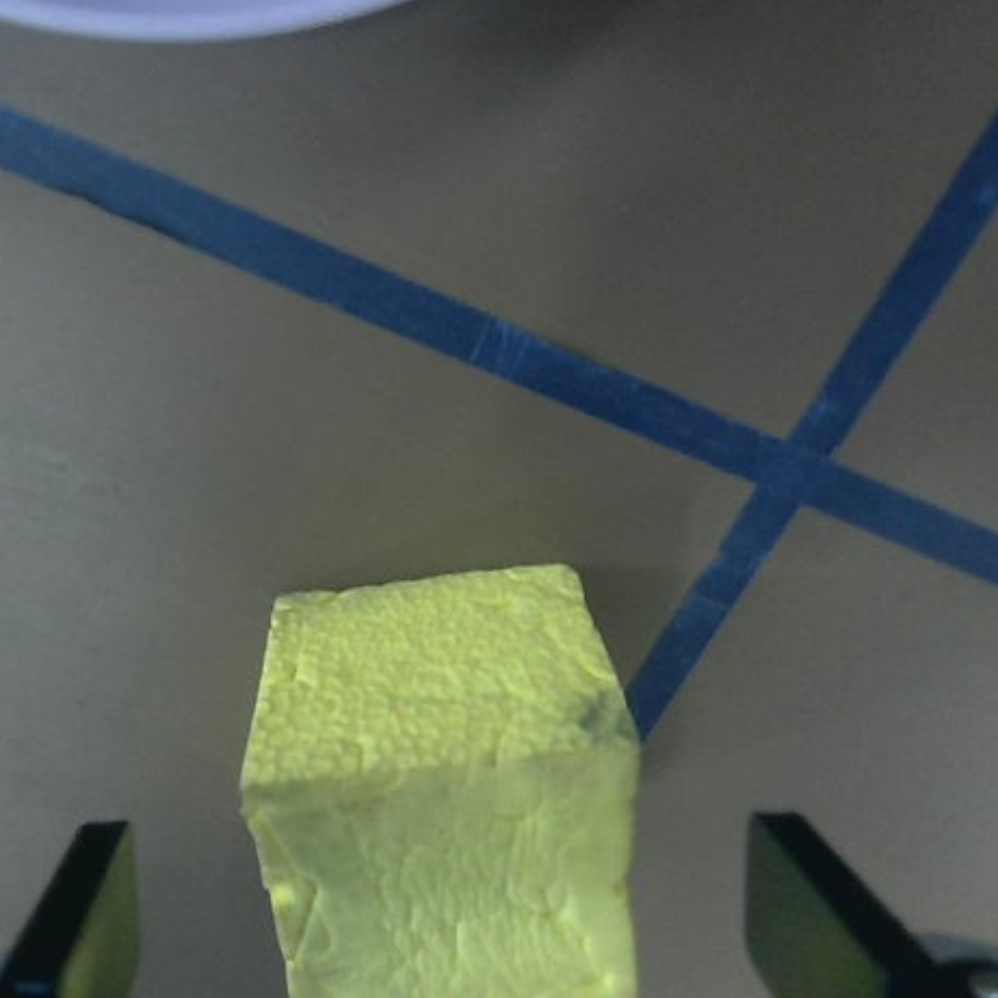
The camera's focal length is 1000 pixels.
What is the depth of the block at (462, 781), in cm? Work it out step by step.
Real size ~ 5.8 cm
Endpoints: (243, 781), (637, 781)
Apparent size = 637 - 243 = 394 px
Depth = focal length * real size / apparent size = 1000 * 5.8 / 394 = 14.7 cm
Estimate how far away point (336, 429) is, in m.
0.187
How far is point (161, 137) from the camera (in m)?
0.167
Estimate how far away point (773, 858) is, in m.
0.135
